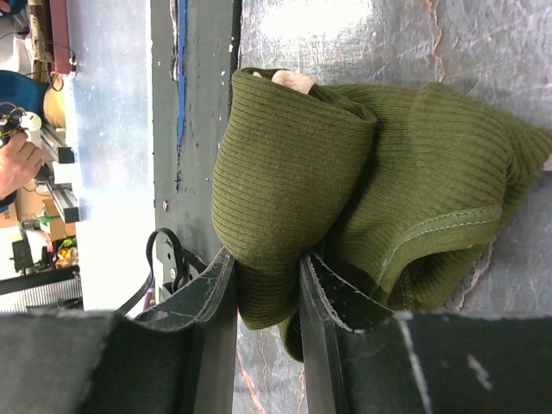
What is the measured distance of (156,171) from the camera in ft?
0.95

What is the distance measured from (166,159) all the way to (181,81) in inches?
2.50

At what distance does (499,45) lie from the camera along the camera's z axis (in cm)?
9.0

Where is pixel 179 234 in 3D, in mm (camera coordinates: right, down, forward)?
(-75, 21, 269)

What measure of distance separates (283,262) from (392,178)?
1.81 inches

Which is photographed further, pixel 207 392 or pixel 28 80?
pixel 28 80

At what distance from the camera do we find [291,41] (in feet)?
0.50

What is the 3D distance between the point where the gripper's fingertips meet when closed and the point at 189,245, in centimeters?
12.9

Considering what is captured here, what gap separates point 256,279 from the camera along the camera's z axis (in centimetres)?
11.9

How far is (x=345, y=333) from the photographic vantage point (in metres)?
0.05

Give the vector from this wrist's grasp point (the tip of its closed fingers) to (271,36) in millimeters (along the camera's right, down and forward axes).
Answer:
(0, -103, 13)

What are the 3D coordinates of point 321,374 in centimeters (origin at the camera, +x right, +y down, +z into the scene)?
(1.0, 3.6, 7.3)

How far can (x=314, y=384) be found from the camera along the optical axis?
3.37 inches

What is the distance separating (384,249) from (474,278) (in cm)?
2.9

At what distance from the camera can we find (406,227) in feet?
0.31

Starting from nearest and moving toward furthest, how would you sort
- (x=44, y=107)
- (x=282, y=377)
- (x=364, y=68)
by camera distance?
(x=364, y=68) → (x=282, y=377) → (x=44, y=107)

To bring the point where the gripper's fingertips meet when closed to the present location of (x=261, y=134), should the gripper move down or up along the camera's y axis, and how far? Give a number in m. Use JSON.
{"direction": "up", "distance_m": 0.044}

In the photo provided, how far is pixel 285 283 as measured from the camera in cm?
12.3

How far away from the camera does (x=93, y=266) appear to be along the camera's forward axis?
579 mm

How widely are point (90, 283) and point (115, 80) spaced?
0.43 metres

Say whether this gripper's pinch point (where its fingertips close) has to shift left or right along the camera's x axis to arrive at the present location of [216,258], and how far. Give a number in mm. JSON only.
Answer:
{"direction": "left", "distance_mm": 20}

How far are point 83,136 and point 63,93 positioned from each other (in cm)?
14.3

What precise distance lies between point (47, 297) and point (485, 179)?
4479 mm

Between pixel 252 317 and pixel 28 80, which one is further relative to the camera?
pixel 28 80

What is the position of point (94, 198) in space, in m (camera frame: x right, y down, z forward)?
(-0.270, -0.014, 0.504)

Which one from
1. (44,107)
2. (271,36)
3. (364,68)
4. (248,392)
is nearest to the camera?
(364,68)

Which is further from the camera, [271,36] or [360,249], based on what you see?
[271,36]
